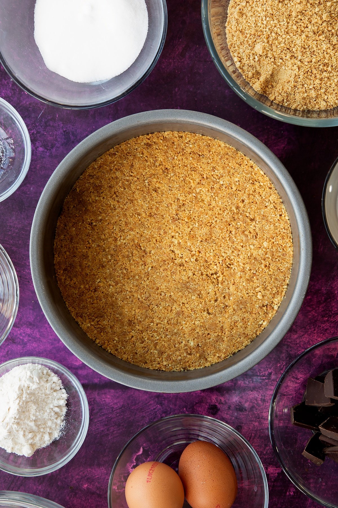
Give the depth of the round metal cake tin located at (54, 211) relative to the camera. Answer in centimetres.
about 43.6 centimetres

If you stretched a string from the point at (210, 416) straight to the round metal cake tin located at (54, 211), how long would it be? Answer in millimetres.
about 219 millimetres

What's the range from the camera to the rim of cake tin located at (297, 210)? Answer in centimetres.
about 41.3 centimetres

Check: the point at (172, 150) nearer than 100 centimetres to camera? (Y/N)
Y

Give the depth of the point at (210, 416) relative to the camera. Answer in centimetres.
about 47.3 centimetres

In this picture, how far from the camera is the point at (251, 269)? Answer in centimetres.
about 44.1 centimetres

